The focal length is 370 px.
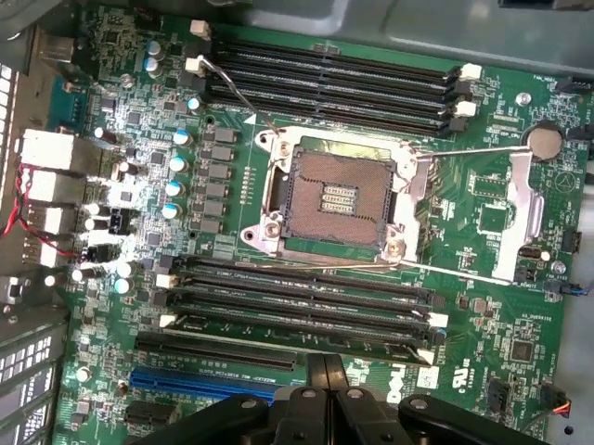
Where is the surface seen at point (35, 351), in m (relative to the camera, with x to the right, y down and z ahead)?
(-0.134, 0.064, 0.185)

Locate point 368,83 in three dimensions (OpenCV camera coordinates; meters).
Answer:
(0.042, -0.082, 0.208)

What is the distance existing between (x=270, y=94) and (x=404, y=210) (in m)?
0.102

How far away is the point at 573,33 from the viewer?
0.176m

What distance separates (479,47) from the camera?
0.201 meters

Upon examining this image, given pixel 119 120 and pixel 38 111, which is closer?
pixel 38 111

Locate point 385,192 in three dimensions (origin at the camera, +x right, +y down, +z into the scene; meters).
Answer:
(0.052, -0.020, 0.211)

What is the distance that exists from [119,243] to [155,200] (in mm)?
32

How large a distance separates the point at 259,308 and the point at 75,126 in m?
0.146

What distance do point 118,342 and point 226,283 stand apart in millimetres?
73

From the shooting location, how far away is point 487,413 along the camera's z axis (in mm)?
213

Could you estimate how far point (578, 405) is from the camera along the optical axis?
22.5cm

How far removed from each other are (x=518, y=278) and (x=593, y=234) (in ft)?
0.209

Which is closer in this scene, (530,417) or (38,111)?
(38,111)

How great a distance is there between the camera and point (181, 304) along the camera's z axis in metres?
0.208

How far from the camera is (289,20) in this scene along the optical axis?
207mm

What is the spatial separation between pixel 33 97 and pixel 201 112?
0.083m

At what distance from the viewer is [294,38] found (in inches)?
8.27

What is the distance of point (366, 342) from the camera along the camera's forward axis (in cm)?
20.4

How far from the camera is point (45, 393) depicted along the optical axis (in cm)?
20.0
